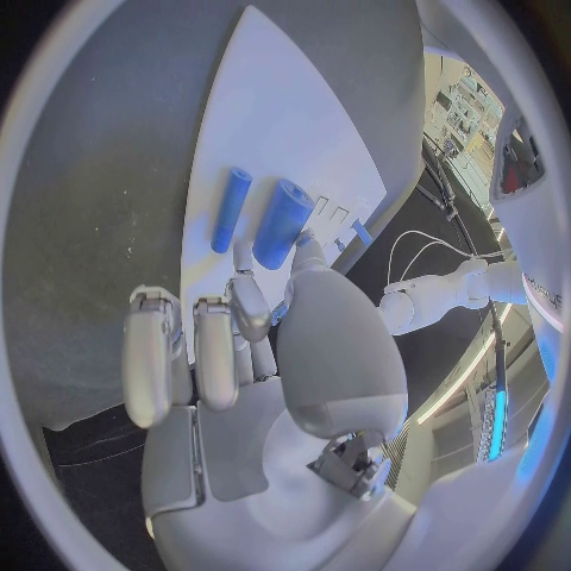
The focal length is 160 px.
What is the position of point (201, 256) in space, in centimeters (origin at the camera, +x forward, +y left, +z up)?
(12.4, 6.5, 1.9)

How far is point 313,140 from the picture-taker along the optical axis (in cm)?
10.8

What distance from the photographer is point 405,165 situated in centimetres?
26.6

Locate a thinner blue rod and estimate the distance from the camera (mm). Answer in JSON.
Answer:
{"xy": [231, 209], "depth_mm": 93}

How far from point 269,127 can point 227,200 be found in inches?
1.82

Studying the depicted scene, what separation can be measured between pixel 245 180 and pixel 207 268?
0.262 ft

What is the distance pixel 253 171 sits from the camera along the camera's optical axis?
100 millimetres

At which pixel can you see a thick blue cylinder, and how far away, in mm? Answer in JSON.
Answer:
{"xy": [282, 221], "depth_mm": 117}

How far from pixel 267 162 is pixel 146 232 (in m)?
0.090

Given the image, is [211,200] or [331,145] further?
[331,145]

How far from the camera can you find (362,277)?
2.549 feet

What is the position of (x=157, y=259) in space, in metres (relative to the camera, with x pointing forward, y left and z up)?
(0.099, 0.091, 0.015)

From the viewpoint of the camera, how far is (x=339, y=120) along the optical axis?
105 millimetres

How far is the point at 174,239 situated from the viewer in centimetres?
10.0

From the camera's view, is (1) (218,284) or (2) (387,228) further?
(2) (387,228)

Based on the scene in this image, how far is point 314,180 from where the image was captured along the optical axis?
0.143 metres

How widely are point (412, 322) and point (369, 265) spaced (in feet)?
1.516

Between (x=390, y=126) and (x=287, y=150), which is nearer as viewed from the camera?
(x=287, y=150)

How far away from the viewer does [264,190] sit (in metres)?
0.118
